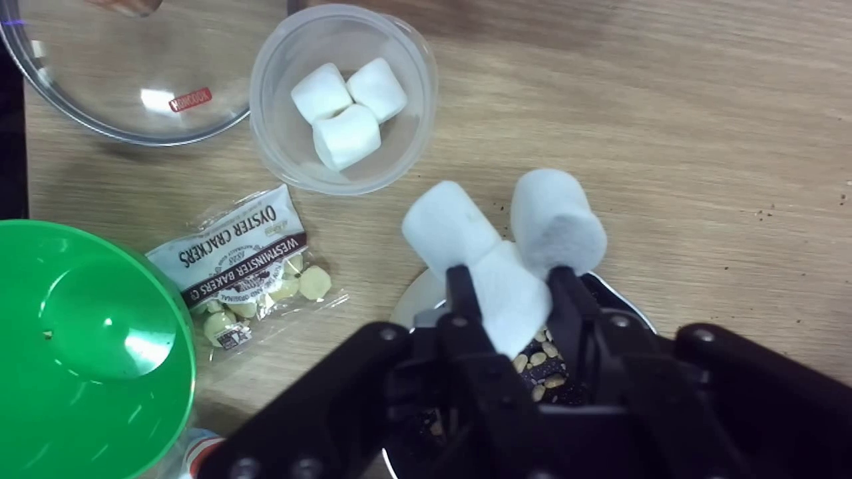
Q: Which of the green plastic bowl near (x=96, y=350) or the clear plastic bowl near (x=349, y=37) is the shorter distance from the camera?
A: clear plastic bowl
